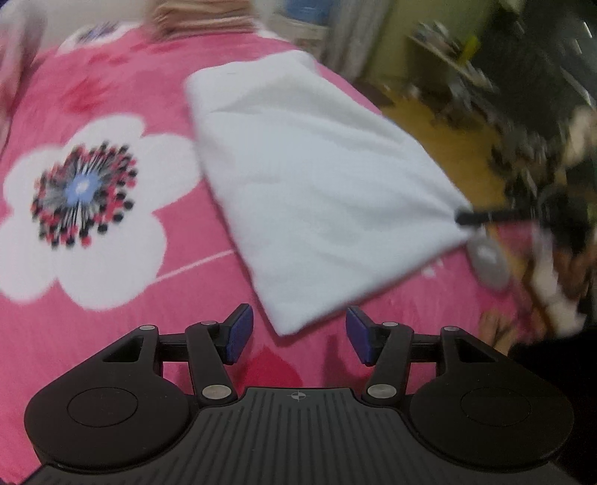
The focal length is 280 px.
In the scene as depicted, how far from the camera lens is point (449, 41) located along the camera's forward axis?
121.5cm

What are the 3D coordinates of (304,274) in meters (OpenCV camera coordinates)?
(0.003, 0.018, 0.191)

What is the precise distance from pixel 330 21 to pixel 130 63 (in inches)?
52.25

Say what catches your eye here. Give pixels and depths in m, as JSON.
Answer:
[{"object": "pink flowered bedspread", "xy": [112, 299], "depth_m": 0.169}, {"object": "white garment", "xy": [310, 179], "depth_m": 0.217}]

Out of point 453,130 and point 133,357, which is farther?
point 453,130

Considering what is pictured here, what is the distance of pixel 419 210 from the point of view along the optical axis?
0.782ft

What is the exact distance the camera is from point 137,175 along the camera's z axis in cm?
22.7

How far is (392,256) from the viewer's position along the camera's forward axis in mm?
217

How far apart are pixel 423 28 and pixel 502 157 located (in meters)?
0.96

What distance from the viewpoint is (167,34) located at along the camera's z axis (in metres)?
0.40

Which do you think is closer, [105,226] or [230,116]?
[105,226]

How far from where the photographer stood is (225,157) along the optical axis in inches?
8.26

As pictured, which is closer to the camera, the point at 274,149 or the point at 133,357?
the point at 133,357

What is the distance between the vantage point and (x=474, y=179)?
53.24 inches

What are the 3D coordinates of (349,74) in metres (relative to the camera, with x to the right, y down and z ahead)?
(0.286, -0.993, 1.379)

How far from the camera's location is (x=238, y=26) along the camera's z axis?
1.500 ft

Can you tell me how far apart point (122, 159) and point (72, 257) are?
11.3 cm

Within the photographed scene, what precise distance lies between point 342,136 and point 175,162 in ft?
0.53
